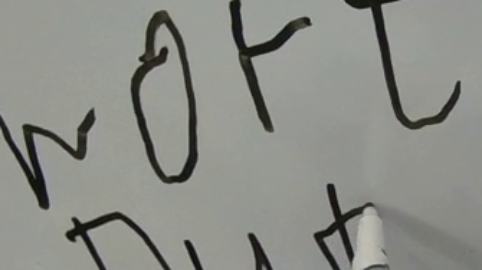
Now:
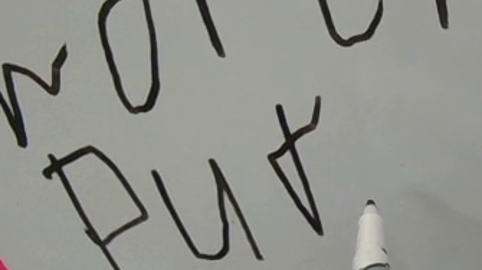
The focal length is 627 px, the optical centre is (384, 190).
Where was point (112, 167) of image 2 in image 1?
[142, 234]
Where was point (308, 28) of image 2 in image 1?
[371, 107]
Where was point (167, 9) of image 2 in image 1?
[210, 78]
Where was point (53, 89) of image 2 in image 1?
[79, 154]
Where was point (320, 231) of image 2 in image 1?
out of view
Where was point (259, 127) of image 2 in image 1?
[307, 205]
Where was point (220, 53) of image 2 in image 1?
[268, 128]
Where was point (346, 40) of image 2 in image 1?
[413, 123]
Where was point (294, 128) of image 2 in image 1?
[345, 209]
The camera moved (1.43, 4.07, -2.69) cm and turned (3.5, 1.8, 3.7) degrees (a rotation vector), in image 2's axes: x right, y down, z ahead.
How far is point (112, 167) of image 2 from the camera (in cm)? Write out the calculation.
In image 1: (142, 234)
Lens distortion: small
Without the rotation = (142, 234) rotated by (-3.5, -1.8, -3.7) degrees = (122, 290)
Parallax in y = 290 - 167 = 123 px
Pixels from centre = 290 - 190 = 100 px
Depth = (focal length * move down - pixels from centre * move ahead) / parallax = (627 * 4.07 - 100 * (-2.69)) / 123 = (2551.89 - (-269)) / 123 = 2820.89 / 123 = 22.9 cm
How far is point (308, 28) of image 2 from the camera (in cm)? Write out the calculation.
In image 1: (371, 107)
Lens distortion: small
Without the rotation = (371, 107) rotated by (-3.5, -1.8, -3.7) degrees = (347, 147)
Parallax in y = 147 - 28 = 119 px
Pixels from centre = 147 - 190 = -43 px
Depth = (focal length * move down - pixels from centre * move ahead) / parallax = (627 * 4.07 - (-43) * (-2.69)) / 119 = (2551.89 - 115.67) / 119 = 2436.22 / 119 = 20.5 cm
